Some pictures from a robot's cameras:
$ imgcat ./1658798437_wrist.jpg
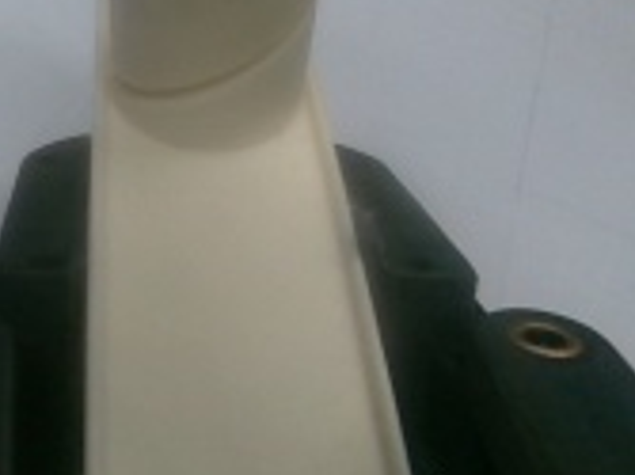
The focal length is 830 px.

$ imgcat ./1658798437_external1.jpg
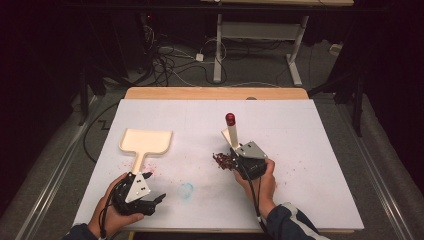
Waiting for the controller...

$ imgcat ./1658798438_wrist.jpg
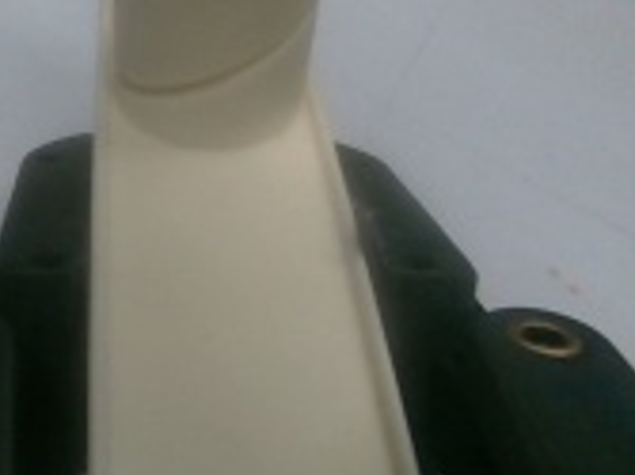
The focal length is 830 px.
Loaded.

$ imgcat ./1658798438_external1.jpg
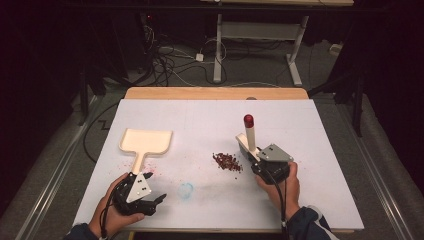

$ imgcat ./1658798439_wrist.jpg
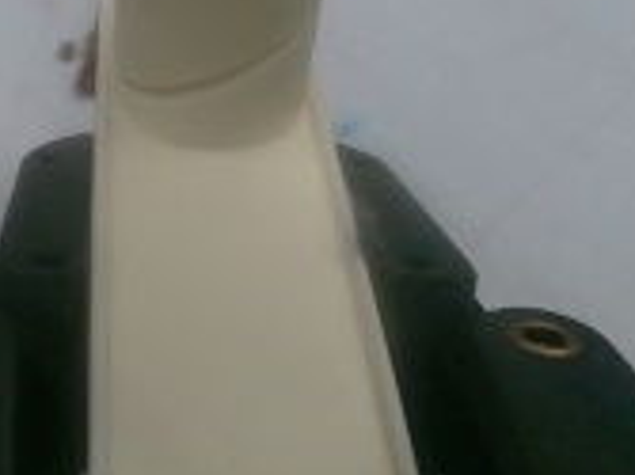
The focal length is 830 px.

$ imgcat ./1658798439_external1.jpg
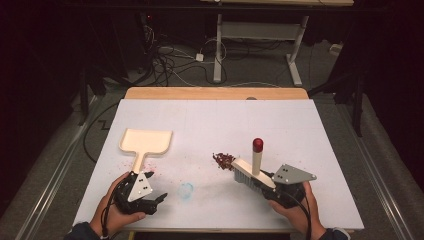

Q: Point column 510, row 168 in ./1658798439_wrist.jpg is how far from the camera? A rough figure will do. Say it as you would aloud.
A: Twenty-four centimetres.
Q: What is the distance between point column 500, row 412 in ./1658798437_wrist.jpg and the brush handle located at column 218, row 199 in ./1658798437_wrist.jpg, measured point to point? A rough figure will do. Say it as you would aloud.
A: Four centimetres.
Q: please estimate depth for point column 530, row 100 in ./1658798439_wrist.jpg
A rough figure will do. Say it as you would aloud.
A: Twenty-six centimetres.
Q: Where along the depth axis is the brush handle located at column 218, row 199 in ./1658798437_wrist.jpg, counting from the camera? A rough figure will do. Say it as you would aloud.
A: Nine centimetres.
